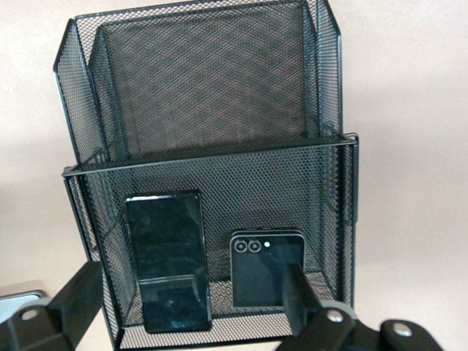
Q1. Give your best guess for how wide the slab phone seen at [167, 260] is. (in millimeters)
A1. Approximately 72 mm.

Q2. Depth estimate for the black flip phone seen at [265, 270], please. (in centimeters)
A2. Approximately 30.3 cm.

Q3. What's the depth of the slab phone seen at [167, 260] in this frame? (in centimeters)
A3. Approximately 31.6 cm.

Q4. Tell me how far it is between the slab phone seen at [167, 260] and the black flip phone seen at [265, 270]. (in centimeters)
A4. Approximately 9.8 cm.

